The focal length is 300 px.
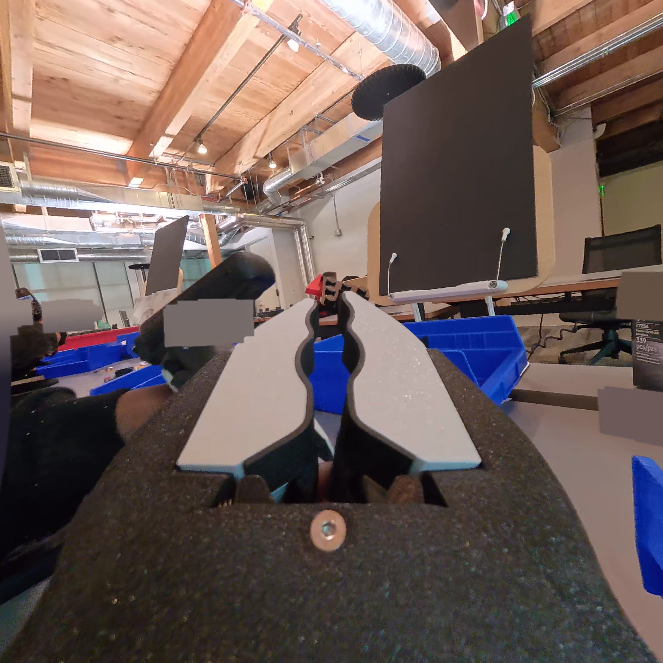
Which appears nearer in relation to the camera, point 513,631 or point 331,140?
point 513,631

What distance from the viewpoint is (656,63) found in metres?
3.82

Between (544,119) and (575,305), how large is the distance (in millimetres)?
4698

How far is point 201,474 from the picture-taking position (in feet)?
0.21

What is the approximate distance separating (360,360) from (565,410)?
408 mm

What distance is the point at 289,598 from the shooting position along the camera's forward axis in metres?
0.04

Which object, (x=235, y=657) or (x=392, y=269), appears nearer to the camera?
(x=235, y=657)

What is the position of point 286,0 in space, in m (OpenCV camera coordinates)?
(-0.394, -2.869, 2.500)

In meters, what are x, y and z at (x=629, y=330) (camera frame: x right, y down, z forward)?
(2.773, -0.021, 2.792)

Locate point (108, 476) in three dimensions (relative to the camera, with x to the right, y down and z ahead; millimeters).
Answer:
(-45, 29, 63)

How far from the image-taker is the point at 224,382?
0.277 feet

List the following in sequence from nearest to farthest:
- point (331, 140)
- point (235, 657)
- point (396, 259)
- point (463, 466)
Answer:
point (235, 657) → point (463, 466) → point (396, 259) → point (331, 140)

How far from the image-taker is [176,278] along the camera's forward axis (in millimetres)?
1181

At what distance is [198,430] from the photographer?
7.1cm

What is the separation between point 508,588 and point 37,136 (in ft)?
18.94

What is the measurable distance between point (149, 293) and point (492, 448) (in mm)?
1512

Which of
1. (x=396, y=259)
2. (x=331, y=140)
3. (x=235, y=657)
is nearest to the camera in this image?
(x=235, y=657)

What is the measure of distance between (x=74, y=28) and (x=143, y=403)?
158.70 inches

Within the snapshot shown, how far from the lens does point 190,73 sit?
9.342ft

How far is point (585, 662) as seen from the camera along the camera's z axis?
0.04 m

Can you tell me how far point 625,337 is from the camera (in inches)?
110.08

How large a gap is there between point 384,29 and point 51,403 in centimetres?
290.8

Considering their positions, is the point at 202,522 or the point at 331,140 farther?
the point at 331,140
